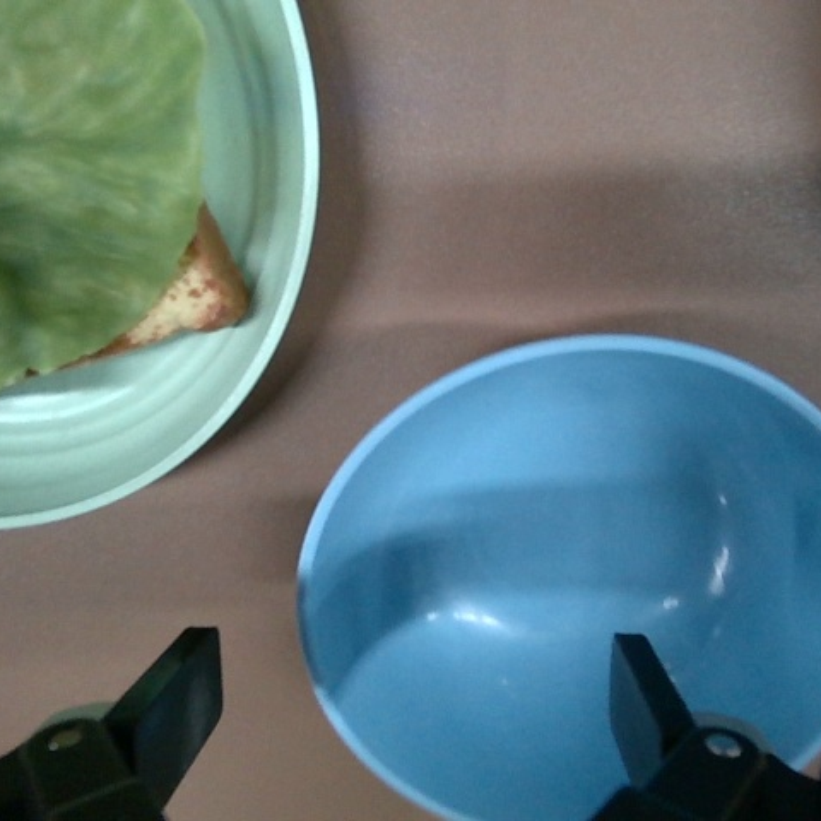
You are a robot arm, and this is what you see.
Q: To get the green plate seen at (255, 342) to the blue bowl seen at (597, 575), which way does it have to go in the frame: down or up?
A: Down
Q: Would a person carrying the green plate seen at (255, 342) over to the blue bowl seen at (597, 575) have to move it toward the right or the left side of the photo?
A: Right
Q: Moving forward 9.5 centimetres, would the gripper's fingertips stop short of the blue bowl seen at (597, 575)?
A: No
